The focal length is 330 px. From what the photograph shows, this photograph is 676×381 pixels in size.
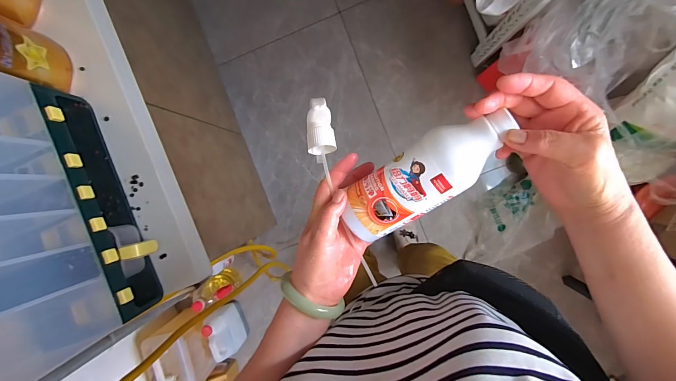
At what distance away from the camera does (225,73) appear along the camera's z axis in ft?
4.345

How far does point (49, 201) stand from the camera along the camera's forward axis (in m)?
0.482

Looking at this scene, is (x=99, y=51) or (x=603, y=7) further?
(x=603, y=7)

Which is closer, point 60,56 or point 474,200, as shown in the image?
point 60,56

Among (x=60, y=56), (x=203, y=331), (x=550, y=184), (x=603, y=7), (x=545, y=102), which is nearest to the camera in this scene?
(x=545, y=102)

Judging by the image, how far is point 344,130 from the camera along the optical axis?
137.7cm

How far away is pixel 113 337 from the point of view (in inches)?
37.90

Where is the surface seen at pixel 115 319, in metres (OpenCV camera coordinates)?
(-0.318, 0.184, 0.473)

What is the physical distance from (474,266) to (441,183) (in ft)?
0.716

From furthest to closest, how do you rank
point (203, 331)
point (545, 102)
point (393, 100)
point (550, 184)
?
point (393, 100) → point (203, 331) → point (550, 184) → point (545, 102)

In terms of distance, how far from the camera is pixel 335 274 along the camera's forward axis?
1.175 feet

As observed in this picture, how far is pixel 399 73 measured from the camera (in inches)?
51.13

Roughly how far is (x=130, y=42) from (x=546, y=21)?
969mm

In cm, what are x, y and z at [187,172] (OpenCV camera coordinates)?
(-34.2, -4.1, 74.9)

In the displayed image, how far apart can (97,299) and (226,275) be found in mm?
885

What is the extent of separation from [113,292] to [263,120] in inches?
37.06

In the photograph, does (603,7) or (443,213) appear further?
(443,213)

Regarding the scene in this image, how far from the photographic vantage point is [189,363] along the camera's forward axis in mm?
1153

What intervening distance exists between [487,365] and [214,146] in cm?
87.0

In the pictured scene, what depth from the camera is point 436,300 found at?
0.376 meters

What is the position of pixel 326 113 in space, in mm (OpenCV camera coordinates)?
(-12, -79, 340)

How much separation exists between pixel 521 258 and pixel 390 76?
2.889 ft

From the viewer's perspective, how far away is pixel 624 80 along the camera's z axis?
87.7 centimetres
